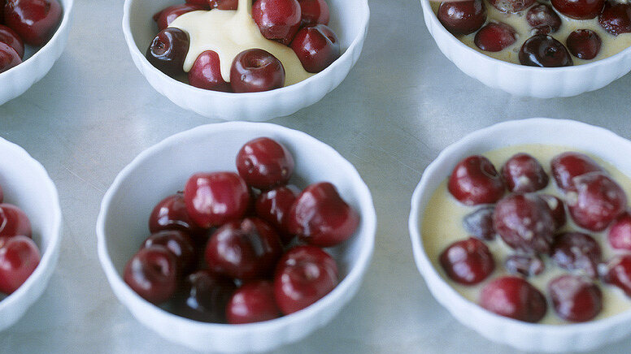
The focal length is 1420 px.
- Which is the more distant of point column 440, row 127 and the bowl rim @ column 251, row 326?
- Out of point column 440, row 127 and the bowl rim @ column 251, row 326, the one further from the camera is point column 440, row 127.
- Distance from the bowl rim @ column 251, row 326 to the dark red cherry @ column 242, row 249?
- The real-world distance between the dark red cherry @ column 242, row 249 and the bowl rim @ column 251, row 326 is approximately 3.5 cm.
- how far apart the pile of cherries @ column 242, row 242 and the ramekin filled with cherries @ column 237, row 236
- A string stretched from the pile of cherries @ column 242, row 242 to the ramekin filled with cherries @ column 237, row 236 would measure 0.3 cm.
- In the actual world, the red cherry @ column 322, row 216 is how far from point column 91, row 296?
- The actual distance between the red cherry @ column 322, row 216 and point column 91, row 296 is close to 10.1 cm.
